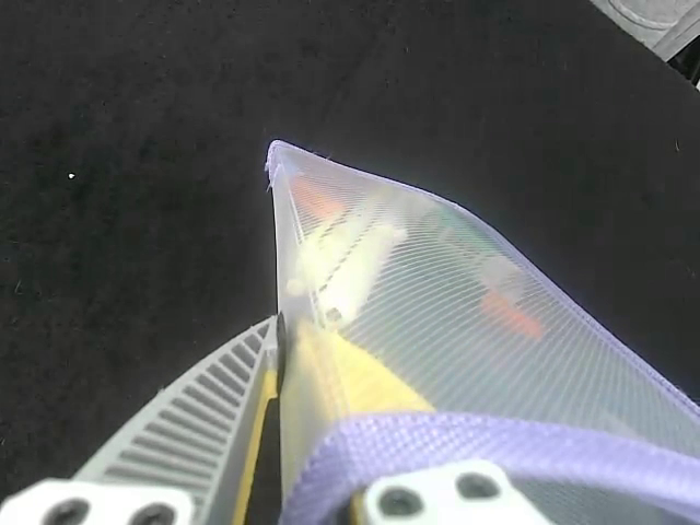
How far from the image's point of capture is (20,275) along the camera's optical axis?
24.8 centimetres

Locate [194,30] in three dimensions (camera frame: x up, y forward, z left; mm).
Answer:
(121, 266, 77)

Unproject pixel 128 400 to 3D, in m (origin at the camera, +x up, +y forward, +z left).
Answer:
(-0.074, 0.256, 0.107)

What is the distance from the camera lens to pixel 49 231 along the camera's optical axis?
0.822 feet

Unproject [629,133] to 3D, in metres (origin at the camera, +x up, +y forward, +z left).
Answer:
(0.076, 0.311, -0.181)

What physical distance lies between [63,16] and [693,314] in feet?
1.325

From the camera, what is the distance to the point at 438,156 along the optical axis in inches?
11.34

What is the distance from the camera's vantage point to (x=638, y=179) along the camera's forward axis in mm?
311

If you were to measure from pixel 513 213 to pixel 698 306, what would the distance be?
0.139 m

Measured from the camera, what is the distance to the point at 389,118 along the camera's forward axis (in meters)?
0.284

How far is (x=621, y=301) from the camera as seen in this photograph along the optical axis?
30.7 centimetres

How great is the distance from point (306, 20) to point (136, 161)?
0.121m

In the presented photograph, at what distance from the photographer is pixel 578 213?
0.303 meters

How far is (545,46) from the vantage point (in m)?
0.303

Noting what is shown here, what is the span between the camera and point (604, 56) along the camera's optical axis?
31.0cm

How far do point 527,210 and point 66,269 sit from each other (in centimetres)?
25.6

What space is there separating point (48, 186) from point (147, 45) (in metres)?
0.089

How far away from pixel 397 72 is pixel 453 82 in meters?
0.034
